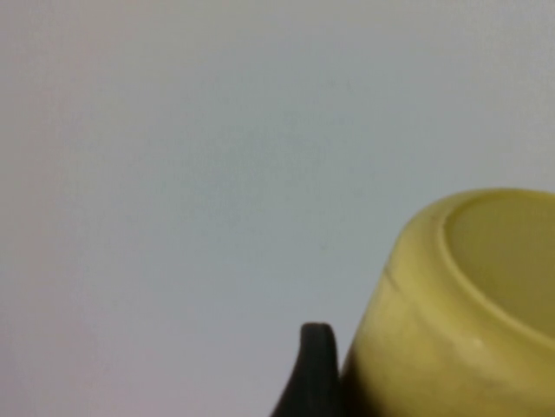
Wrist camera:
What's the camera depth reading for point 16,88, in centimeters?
42.1
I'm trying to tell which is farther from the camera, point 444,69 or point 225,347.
point 225,347
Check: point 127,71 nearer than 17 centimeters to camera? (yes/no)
No.
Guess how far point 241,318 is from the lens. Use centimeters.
41.4
